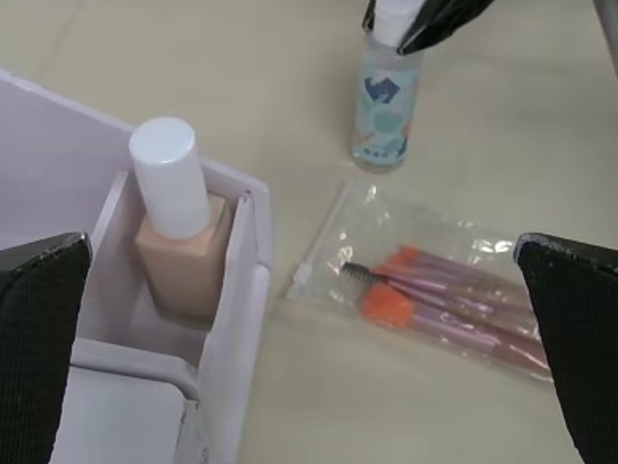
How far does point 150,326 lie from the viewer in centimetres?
28.4

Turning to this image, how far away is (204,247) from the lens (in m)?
0.243

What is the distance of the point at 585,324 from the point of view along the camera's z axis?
0.086m

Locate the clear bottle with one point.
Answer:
(386,88)

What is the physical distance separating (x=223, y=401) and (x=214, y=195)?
8.3 cm

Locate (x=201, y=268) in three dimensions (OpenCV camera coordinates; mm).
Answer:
(-43, 14, 246)

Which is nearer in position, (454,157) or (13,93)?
(13,93)

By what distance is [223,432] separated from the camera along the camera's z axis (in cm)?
24.8

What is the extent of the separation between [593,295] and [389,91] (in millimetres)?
249

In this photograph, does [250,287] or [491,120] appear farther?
[491,120]

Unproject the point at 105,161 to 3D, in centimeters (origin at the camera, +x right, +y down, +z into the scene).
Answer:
(-8.6, -3.0, 25.7)

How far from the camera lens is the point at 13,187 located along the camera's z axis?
273 millimetres

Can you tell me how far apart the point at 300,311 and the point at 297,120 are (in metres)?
0.140

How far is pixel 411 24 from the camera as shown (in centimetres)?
29.7

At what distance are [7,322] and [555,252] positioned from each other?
0.237 feet

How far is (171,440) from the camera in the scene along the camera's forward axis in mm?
154

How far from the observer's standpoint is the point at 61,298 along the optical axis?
85 millimetres

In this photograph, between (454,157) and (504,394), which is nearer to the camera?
(504,394)
